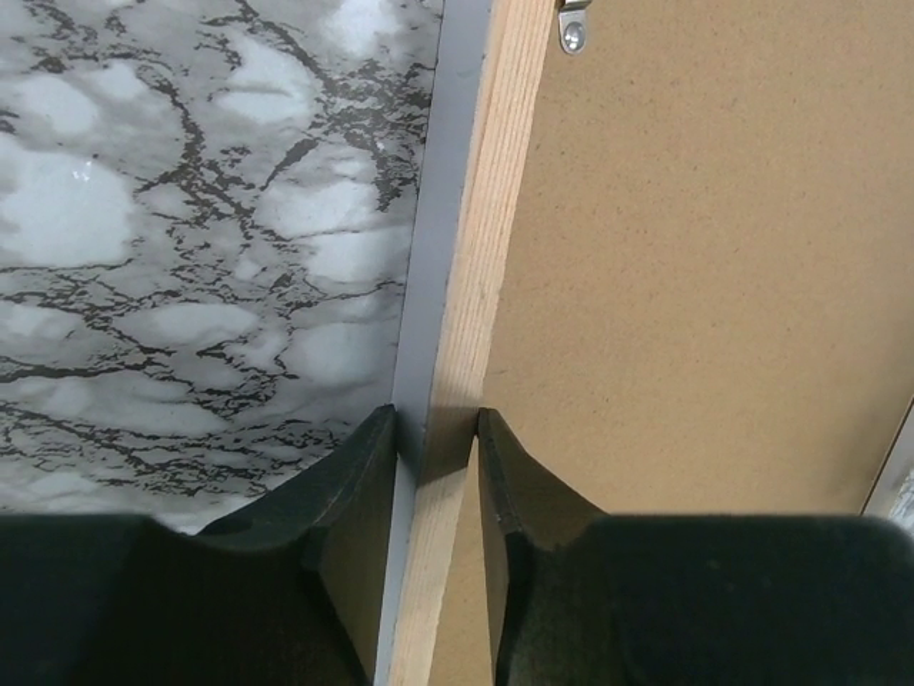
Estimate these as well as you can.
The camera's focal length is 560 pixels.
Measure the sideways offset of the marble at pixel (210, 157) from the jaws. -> Close to 4.3 cm left.
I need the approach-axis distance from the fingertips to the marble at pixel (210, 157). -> Looks like 1.9 cm.
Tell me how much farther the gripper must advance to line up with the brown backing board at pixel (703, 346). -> 5.0 cm from the fingertips.
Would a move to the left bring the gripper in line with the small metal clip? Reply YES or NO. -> NO
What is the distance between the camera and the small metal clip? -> The camera is 13.3 cm from the small metal clip.
